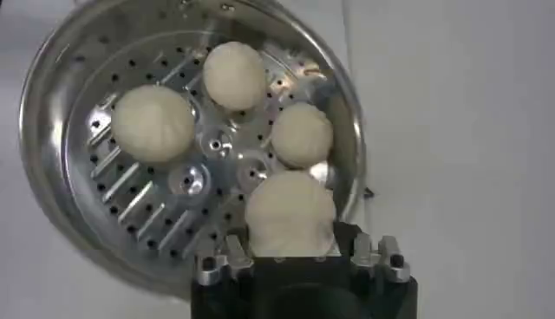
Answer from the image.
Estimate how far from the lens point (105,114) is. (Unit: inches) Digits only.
11.0
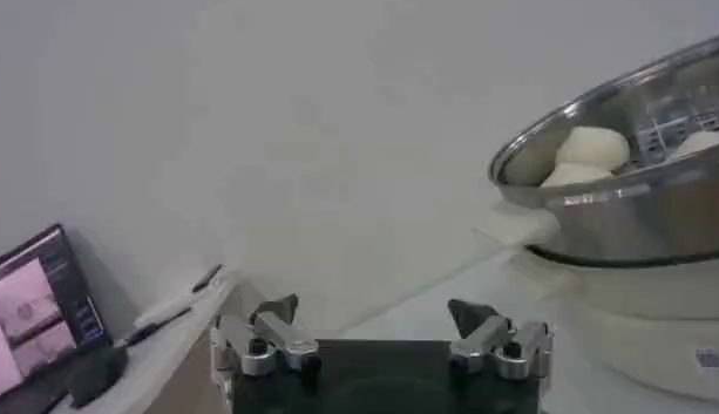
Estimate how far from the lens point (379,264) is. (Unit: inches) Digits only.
28.6
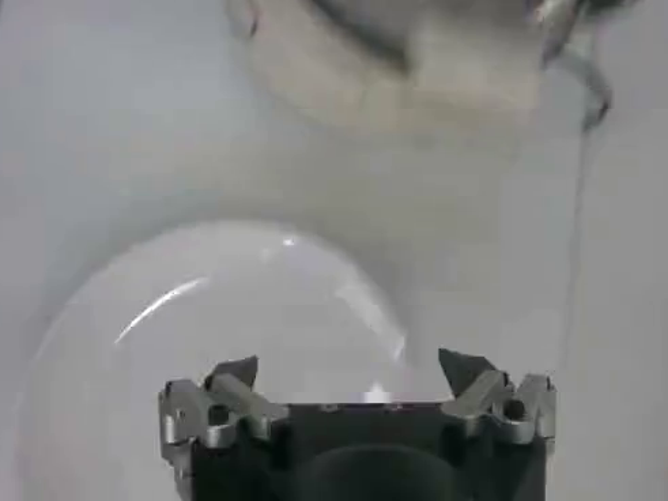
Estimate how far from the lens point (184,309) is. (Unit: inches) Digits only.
14.3
